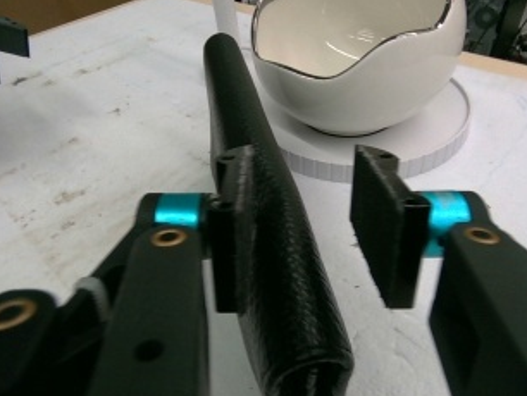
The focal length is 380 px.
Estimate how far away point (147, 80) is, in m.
0.394
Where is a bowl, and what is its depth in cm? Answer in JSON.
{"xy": [321, 28], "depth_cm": 28.6}
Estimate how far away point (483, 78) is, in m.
0.330
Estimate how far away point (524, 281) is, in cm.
6.2
